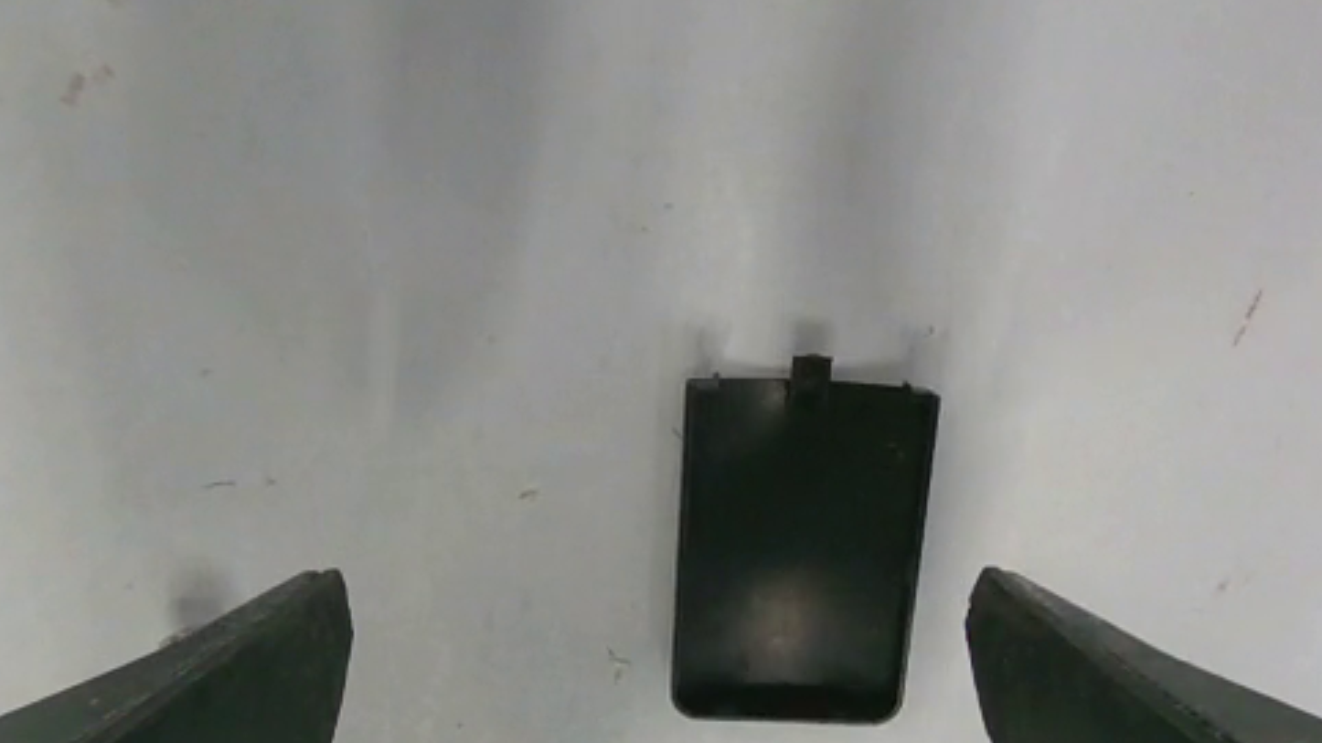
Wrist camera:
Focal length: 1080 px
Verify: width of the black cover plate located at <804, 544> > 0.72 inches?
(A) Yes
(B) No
A
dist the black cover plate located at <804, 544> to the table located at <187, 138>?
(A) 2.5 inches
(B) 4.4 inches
B
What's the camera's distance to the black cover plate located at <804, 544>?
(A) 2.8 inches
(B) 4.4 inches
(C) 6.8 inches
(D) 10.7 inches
C
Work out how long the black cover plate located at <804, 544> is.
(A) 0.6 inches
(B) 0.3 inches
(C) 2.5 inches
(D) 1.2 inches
C
